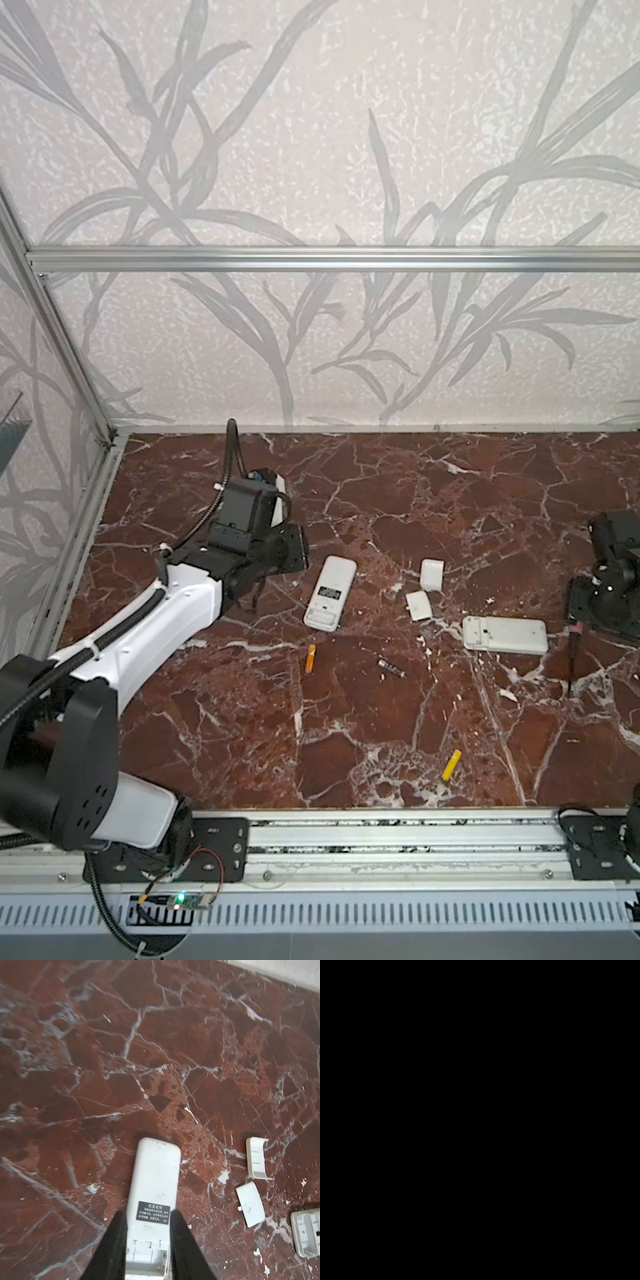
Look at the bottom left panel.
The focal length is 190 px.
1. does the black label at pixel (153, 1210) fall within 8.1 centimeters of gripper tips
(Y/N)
N
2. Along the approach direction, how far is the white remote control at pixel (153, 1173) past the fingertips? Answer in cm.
10.5 centimeters along the approach axis.
